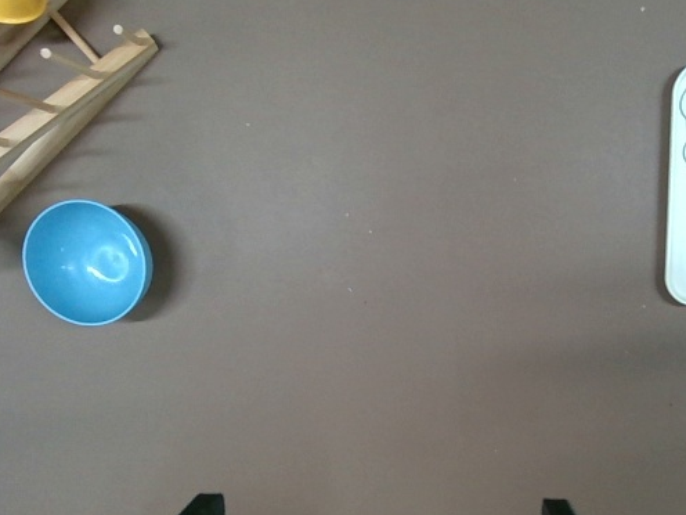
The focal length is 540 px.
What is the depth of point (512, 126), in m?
0.60
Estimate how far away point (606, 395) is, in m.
0.64
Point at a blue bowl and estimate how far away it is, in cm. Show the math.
Position in the image: (86, 254)
Edges: (43, 303), (126, 220)
Size in pixels = √((126 - 43)² + (303 - 220)²) = 117 px
Actual size ≈ 13.2 cm
Depth = focal length · actual size / size in pixels = 540 · 13.2 / 117 = 60.9 cm
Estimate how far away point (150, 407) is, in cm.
65.3
